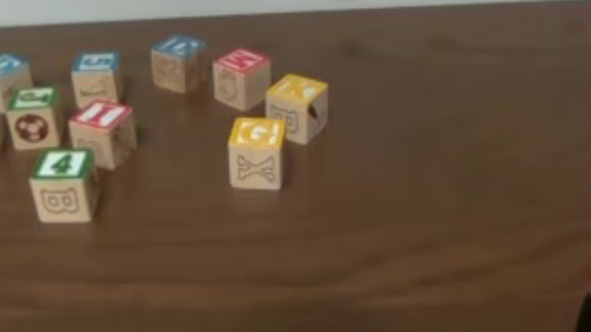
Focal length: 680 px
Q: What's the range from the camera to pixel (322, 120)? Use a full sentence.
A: The distance between the lens and pixel (322, 120) is 446 mm.
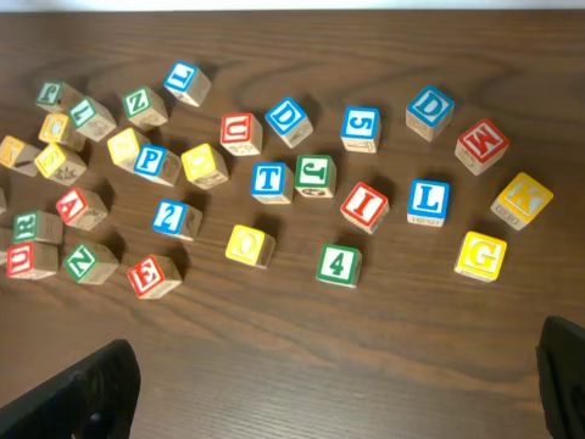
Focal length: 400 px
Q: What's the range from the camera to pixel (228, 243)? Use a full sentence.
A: The distance between the lens and pixel (228, 243) is 385 mm.
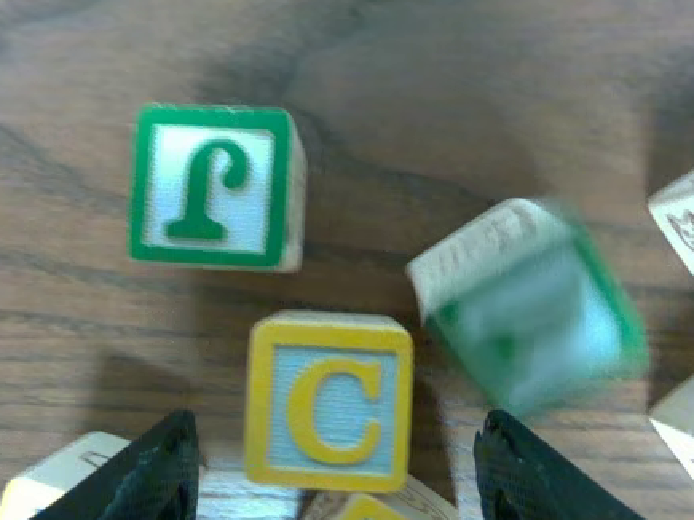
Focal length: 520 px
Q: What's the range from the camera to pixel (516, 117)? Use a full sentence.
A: The distance between the lens and pixel (516, 117) is 127 mm.
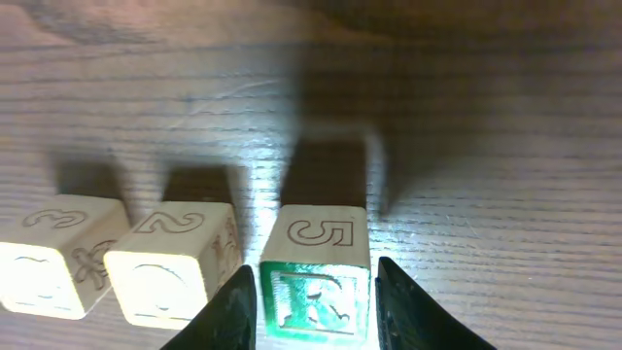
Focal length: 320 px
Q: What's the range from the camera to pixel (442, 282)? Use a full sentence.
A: The distance between the lens and pixel (442, 282) is 115 mm.
